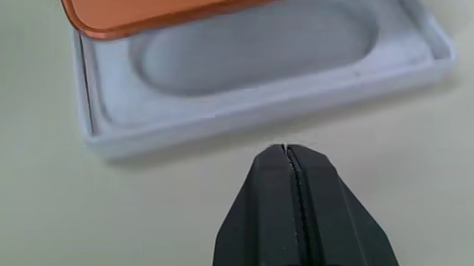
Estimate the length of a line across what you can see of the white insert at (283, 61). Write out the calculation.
True size ≈ 21.2 cm
Opposite edges: (80, 99), (442, 32)
Apparent size = √((442 − 80)² + (99 − 32)²) = 368 px
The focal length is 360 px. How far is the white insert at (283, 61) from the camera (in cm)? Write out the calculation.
Depth = focal length × true size ÷ apparent size = 360 × 21.2 ÷ 368 = 20.7 cm
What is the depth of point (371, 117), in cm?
19.2
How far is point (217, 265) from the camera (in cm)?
6.2
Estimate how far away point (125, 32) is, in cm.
14.3
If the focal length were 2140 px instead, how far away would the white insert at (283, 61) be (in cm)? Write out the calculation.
Depth = focal length × true size ÷ apparent size = 2140 × 21.2 ÷ 368 = 123.3 cm
